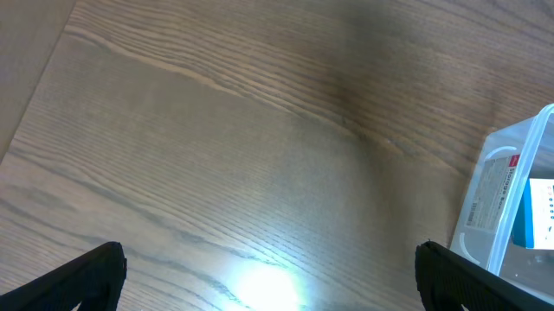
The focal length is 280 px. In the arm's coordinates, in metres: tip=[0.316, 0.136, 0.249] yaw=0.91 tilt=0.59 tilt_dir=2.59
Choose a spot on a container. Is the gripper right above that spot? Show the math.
Container: at (522, 264)
Going straight down, the gripper lands at: (293, 210)
Gap right in the image ≈ 0.265 m
Gap up in the image ≈ -0.060 m
Image right, in the arm's axes = (cos(yaw), sin(yaw)) = (cos(0.91), sin(0.91)) = (0.614, 0.790)
Image up, in the arm's axes = (-sin(yaw), cos(yaw)) = (-0.790, 0.614)
Move = gap right · image right + gap up · image up = 0.265 · (0.614, 0.790) + (-0.060) · (-0.790, 0.614) = (0.210, 0.173) m
Goal = tip + move = (0.316, 0.136) + (0.210, 0.173) = (0.526, 0.309) m
Distance to move = √(0.210² + 0.173²) = 0.272 m
Lined up (within 0.02 m)? 0.272 ≥ 0.02, so no
